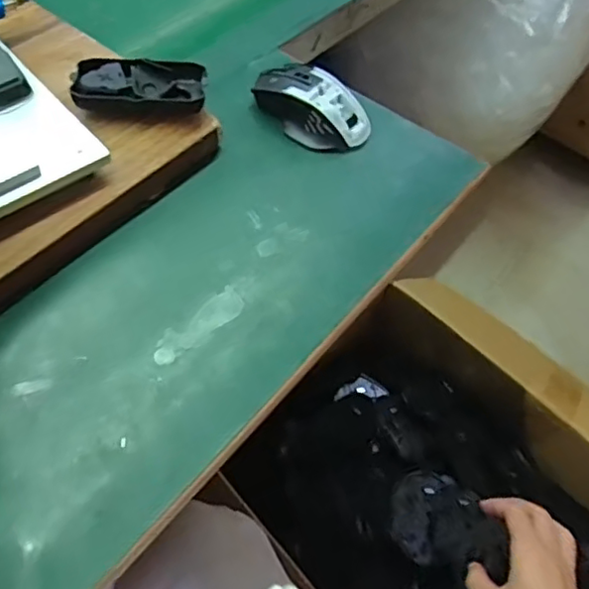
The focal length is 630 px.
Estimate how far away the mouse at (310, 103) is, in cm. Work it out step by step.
Edge pixels: (272, 67), (358, 149)
Actual size ≈ 10.8 cm
Size in the image = √((358 - 272)² + (149 - 67)²) = 119 px
Distance from the camera = focal length · actual size / size in the image = 630 · 10.8 / 119 = 57.2 cm
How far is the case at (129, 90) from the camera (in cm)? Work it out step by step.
Edge pixels: (70, 86), (205, 90)
Actual size ≈ 11.4 cm
Size in the image = √((205 - 70)² + (90 - 86)²) = 135 px
Distance from the camera = focal length · actual size / size in the image = 630 · 11.4 / 135 = 53.2 cm
